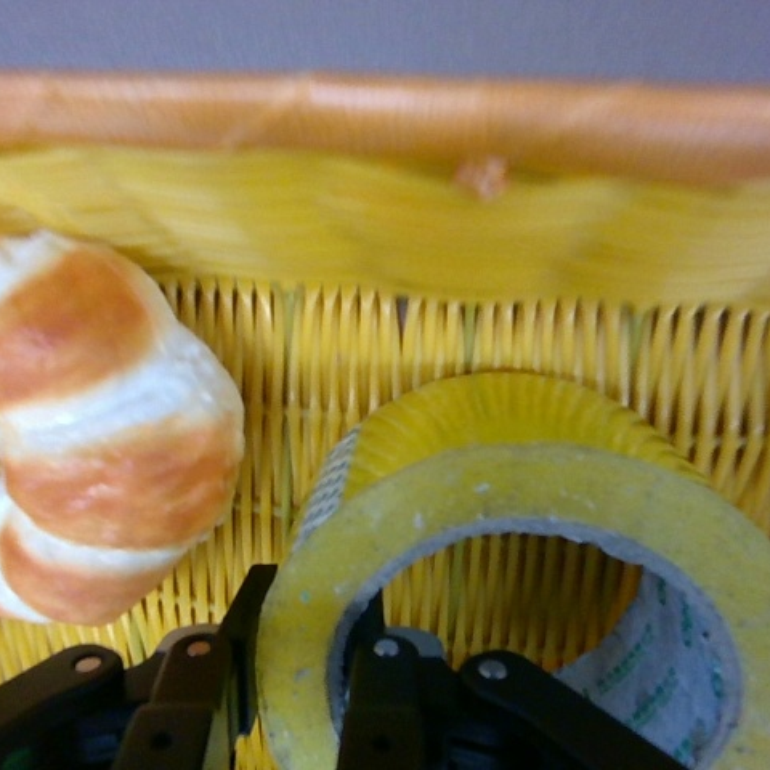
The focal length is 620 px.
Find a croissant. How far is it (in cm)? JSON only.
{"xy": [87, 419], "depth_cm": 12.5}
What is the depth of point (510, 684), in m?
0.106
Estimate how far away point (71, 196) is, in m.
0.122
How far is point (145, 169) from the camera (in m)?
0.108
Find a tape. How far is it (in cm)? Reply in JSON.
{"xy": [552, 480], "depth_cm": 10.7}
